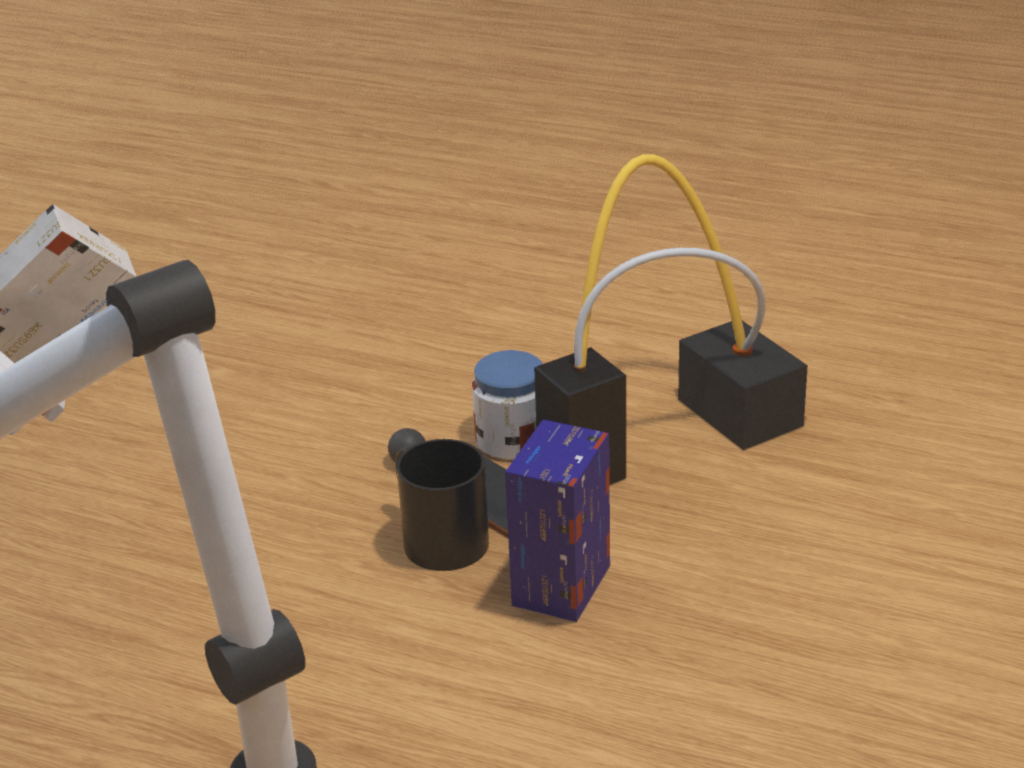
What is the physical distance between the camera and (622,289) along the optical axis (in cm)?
218.1

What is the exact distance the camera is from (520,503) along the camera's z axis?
5.217 feet

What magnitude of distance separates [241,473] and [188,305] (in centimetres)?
63.9

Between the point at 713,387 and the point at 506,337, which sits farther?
the point at 506,337

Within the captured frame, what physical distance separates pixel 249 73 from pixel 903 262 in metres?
1.187

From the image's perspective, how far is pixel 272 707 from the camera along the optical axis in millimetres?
1388

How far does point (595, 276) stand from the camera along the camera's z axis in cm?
175.0

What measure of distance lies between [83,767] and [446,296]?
34.09 inches

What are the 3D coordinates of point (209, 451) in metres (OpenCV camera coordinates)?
(-0.230, 0.051, 1.296)

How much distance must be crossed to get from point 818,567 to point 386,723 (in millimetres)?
464

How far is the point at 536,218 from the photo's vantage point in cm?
235.6

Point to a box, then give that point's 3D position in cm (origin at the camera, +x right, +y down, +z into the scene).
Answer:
[558,519], at (4.3, 12.6, 158.1)

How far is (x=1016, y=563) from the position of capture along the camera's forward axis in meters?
1.690

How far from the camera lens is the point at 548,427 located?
163.5 cm

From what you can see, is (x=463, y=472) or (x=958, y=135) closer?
(x=463, y=472)

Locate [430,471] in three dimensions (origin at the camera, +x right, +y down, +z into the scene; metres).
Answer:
(-0.083, 0.090, 1.749)

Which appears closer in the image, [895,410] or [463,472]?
[463,472]

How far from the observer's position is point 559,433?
5.333 ft
